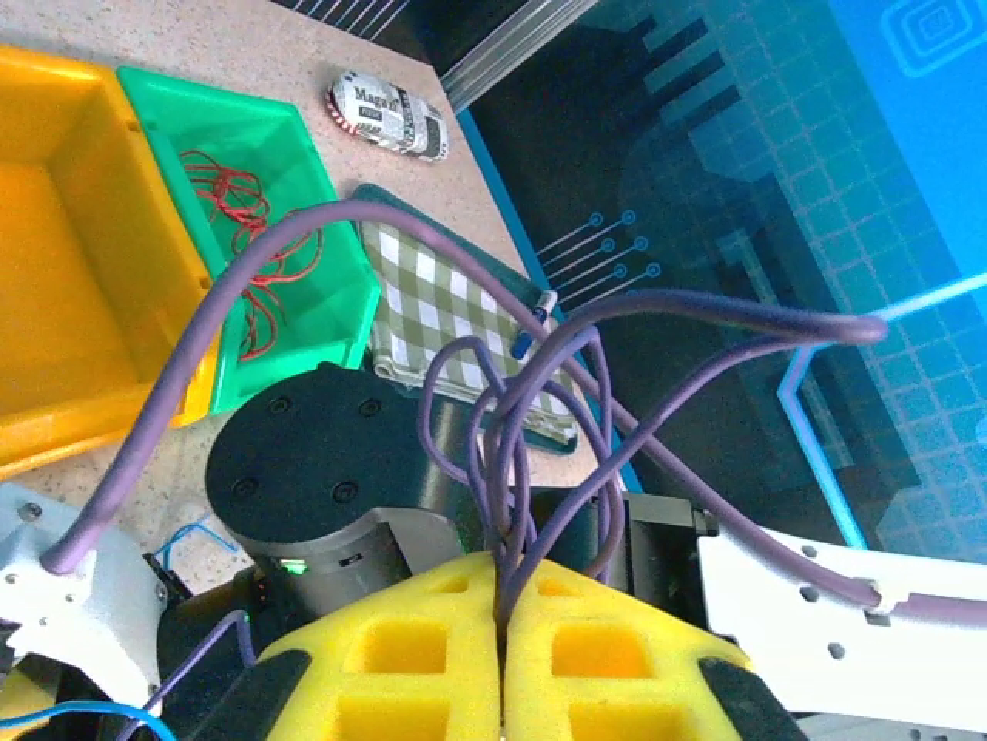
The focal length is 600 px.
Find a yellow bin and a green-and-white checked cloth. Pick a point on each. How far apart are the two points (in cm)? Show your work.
Yellow bin: pixel (104, 281), depth ≈ 32.8 cm
Green-and-white checked cloth: pixel (429, 307), depth ≈ 56.0 cm
Difference across the image ≈ 15.5 cm
Depth difference = 56.0 − 32.8 = 23.2 cm
Straight-line distance = √(difference across the image² + depth difference²) = √(15.5² + 23.2²) = 27.9 cm
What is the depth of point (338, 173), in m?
0.543
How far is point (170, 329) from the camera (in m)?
0.310
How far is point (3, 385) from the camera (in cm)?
28.0
